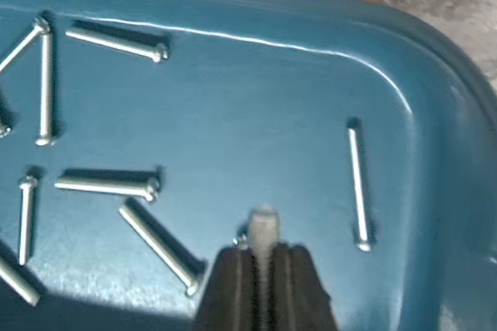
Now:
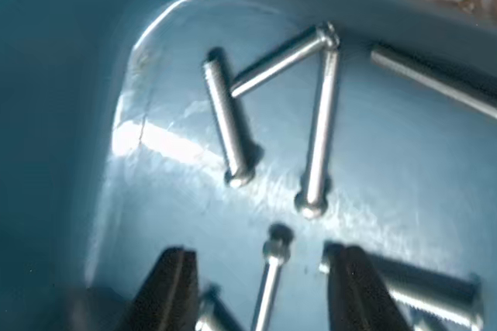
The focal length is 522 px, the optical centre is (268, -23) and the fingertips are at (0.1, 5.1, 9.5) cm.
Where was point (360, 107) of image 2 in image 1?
[71, 72]
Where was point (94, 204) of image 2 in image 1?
out of view
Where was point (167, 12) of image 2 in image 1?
out of view
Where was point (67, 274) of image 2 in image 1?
out of view
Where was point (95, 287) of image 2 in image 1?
out of view
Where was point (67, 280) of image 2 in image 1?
out of view
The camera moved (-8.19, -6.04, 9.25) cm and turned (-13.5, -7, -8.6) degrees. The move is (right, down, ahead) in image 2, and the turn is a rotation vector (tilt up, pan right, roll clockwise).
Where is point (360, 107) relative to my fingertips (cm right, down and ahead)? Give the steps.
Match in image 1: (71, 72)
Lens distortion: small
Without the rotation = (71, 72) rotated by (13.5, 7, 8.6) degrees = (140, -77)
Disparity in x = 140 - 360 = -220 px
Pixels from centre = 140 - 268 = -128 px
Depth = (focal length * move right - pixels from centre * move ahead) / disparity = (522 * (-8.19) - (-128) * 9.25) / (-220) = (-4275.18 - (-1184)) / (-220) = -3091.18 / (-220) = 14.1 cm
Right of the camera ~ 2.5 cm
Down from the camera ~ 3.3 cm
Offset = (right, down, depth) - fingertips = (2.5, 3.3, 14.1) - (0.1, 5.1, 9.5) = (2.4, -1.8, 4.6) cm
Between the fingers? no
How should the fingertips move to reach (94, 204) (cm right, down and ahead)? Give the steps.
Match in image 1: out of view, so can't triangulate
Depth ~ 15.6 cm
Right of the camera ~ -5.2 cm
Down from the camera ~ 6.3 cm
Offset = (right, down, depth) - fingertips = (-5.2, 6.3, 15.6) - (0.1, 5.1, 9.5) = (-5.3, 1.2, 6.1) cm
Between the fingers? no
